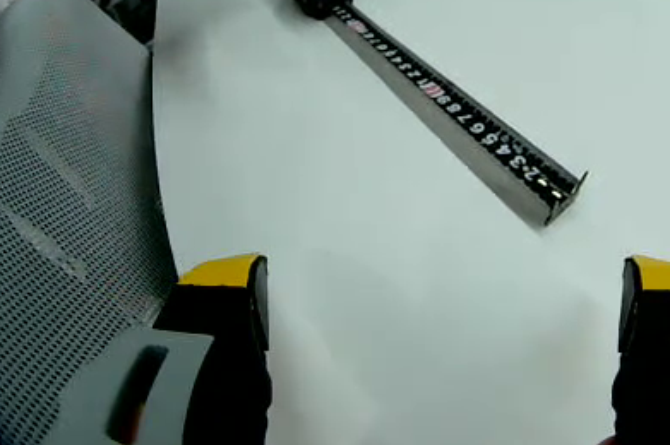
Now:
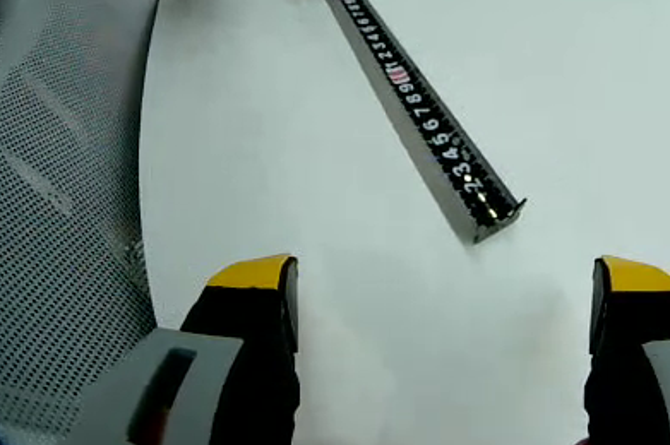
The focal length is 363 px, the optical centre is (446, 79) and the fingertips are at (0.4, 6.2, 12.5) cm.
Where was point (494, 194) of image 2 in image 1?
[554, 177]
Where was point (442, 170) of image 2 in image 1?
[501, 164]
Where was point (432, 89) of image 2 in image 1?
[469, 97]
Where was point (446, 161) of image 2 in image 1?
[501, 157]
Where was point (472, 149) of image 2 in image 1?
[522, 142]
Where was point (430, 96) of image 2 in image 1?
[469, 103]
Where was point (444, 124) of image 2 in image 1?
[490, 125]
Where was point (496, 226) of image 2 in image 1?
[562, 205]
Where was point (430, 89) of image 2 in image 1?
[467, 97]
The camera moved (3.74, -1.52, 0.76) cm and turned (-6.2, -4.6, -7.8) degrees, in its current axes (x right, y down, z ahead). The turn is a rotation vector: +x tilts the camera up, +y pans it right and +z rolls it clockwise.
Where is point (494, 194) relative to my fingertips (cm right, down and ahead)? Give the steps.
Match in image 1: (554, 177)
Lens distortion: small
Without the rotation = (554, 177) rotated by (6.2, 4.6, 7.8) degrees = (571, 154)
Parallax in x = 571 - 494 = 77 px
Pixels from centre = 571 - 446 = 125 px
Depth = (focal length * move right - pixels from centre * move ahead) / parallax = (363 * 3.74 - 125 * 0.76) / 77 = (1357.62 - 95) / 77 = 1262.62 / 77 = 16.4 cm
Right of the camera ~ 2.3 cm
Down from the camera ~ 5.4 cm
From the fingertips = (right, down, depth) - fingertips = (2.3, 5.4, 16.4) - (0.4, 6.2, 12.5) = (1.9, -0.8, 3.9) cm
Would closing now pinch that exact spot? no
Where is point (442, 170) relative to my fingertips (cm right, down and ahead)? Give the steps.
Match in image 1: (501, 164)
Lens distortion: small
Without the rotation = (501, 164) rotated by (6.2, 4.6, 7.8) degrees = (520, 133)
Parallax in x = 520 - 442 = 78 px
Pixels from centre = 520 - 446 = 74 px
Depth = (focal length * move right - pixels from centre * move ahead) / parallax = (363 * 3.74 - 74 * 0.76) / 78 = (1357.62 - 56.24) / 78 = 1301.38 / 78 = 16.7 cm
Right of the camera = (x - centre x) * depth / focal length = (442 - 446) * 16.7 / 363 = -0.2 cm
Down from the camera = (y - centre y) * depth / focal length = (170 - 79) * 16.7 / 363 = 4.2 cm
From the fingertips = (right, down, depth) - fingertips = (-0.2, 4.2, 16.7) - (0.4, 6.2, 12.5) = (-0.6, -2.0, 4.2) cm
Would closing now pinch that exact spot? no
